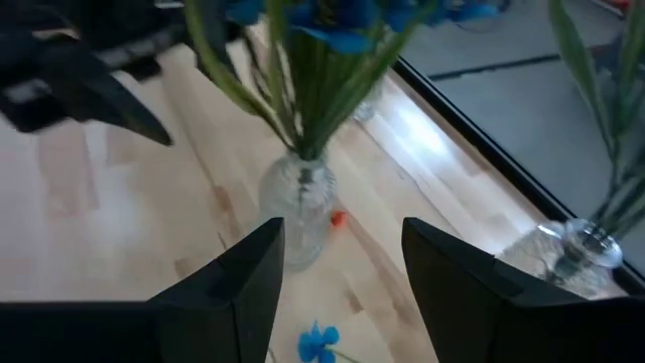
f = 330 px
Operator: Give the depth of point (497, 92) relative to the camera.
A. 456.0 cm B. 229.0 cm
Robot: B.
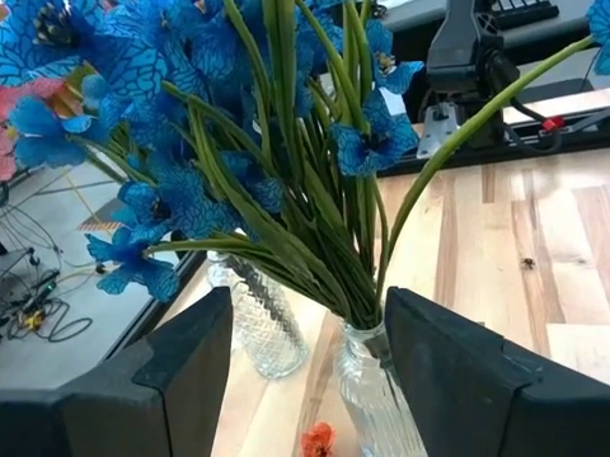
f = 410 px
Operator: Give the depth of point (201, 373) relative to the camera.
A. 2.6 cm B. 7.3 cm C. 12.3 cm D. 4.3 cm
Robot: B.
